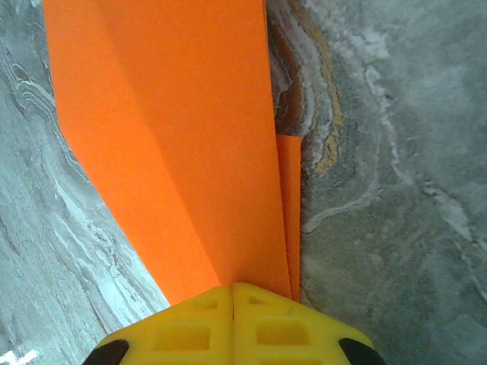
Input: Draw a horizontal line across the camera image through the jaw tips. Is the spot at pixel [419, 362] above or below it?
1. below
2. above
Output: 1. below
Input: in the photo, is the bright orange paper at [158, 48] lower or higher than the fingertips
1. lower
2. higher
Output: 2. higher
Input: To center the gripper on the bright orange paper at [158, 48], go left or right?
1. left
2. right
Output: 1. left
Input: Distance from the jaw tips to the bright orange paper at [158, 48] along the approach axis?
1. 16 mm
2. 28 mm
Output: 2. 28 mm
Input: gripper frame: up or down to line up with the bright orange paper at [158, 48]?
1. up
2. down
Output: 1. up
